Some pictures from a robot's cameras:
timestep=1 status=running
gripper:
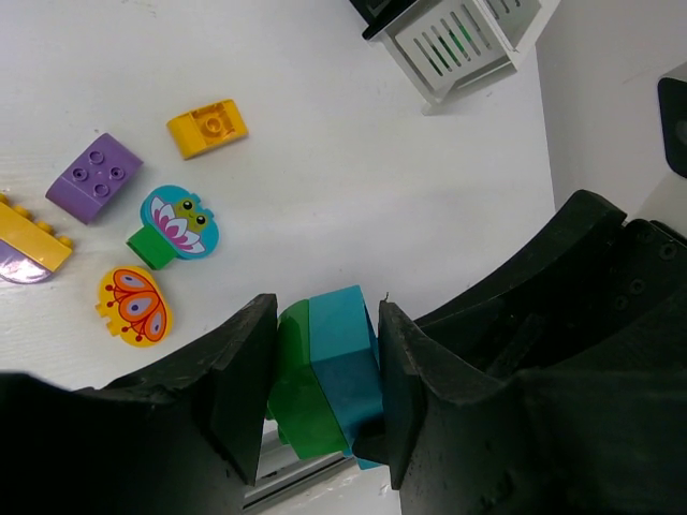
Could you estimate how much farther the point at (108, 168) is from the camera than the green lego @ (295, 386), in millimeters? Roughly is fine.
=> 161 millimetres
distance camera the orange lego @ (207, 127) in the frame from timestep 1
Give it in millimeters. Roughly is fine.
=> 346 millimetres
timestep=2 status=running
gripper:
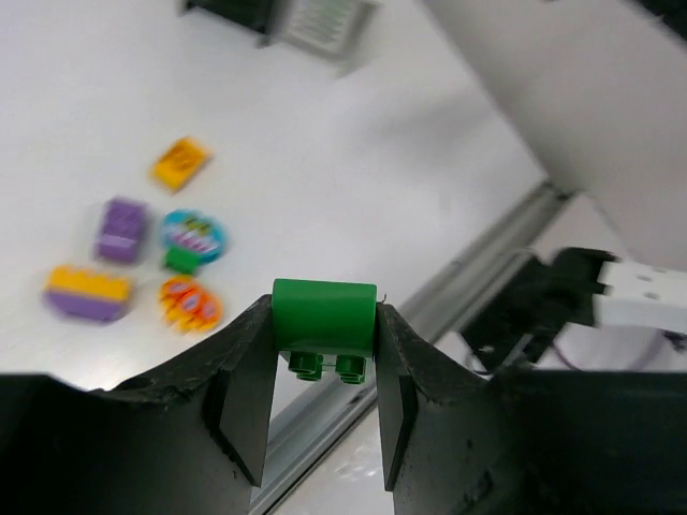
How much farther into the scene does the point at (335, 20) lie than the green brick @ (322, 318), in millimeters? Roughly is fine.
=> 387 millimetres
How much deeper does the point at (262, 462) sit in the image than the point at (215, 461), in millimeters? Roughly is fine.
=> 44 millimetres
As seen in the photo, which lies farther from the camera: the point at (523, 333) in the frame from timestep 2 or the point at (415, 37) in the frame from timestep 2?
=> The point at (415, 37) in the frame from timestep 2
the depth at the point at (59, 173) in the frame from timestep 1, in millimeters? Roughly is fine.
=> 308 millimetres
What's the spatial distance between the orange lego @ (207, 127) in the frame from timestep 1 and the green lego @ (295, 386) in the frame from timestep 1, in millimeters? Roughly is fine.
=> 280 millimetres
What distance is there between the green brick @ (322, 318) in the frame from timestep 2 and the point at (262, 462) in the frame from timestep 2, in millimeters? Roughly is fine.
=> 44 millimetres
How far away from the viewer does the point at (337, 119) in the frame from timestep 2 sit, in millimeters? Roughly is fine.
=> 572 millimetres
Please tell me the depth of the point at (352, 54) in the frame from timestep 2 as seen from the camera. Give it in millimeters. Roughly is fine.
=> 618 millimetres
